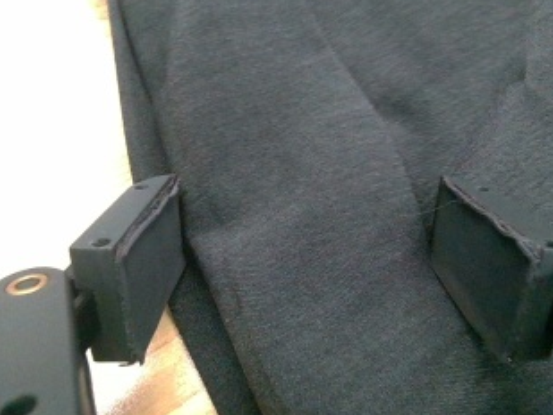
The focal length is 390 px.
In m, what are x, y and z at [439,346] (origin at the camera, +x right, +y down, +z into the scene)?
(0.037, 0.031, 0.086)

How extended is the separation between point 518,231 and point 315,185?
46mm

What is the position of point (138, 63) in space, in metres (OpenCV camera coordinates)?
(-0.044, -0.046, 0.126)

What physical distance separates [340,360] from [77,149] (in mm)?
100

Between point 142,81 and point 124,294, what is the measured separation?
80 millimetres

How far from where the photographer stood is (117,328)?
6.8 cm

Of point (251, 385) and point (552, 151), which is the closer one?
point (251, 385)

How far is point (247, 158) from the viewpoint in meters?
0.10

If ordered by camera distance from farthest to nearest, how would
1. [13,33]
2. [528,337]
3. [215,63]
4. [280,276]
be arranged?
[13,33]
[215,63]
[280,276]
[528,337]

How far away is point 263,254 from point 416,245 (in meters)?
0.04

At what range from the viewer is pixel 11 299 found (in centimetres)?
6.2

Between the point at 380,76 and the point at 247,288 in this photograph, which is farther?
the point at 380,76

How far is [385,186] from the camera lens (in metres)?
0.10

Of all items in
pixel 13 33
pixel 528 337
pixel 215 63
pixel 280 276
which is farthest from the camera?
pixel 13 33

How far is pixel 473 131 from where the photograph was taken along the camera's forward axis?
0.397ft

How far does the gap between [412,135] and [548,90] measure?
5.9 cm

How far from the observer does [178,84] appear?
0.363ft

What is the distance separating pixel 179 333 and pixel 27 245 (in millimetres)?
54

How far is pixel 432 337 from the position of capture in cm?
8.7

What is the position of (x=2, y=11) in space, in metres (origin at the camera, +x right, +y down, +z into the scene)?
(-0.103, -0.074, 0.147)

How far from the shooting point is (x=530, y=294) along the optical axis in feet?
0.22

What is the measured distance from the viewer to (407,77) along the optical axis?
0.434 ft

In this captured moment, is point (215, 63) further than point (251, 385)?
Yes
